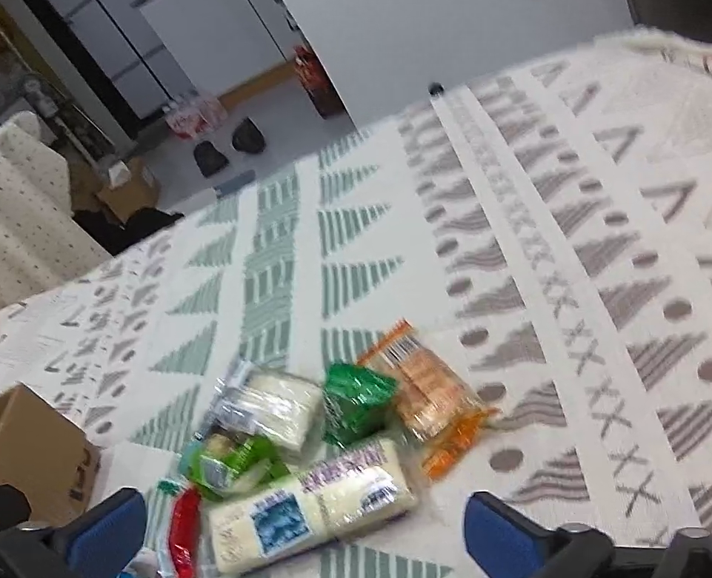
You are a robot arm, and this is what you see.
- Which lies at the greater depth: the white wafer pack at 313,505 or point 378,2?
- Point 378,2.
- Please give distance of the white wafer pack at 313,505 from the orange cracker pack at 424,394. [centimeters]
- 8.3 centimeters.
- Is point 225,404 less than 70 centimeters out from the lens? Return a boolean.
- True
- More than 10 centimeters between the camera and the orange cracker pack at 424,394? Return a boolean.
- True
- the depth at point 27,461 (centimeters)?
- 32.9 centimeters.
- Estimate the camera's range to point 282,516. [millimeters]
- 264 millimeters.
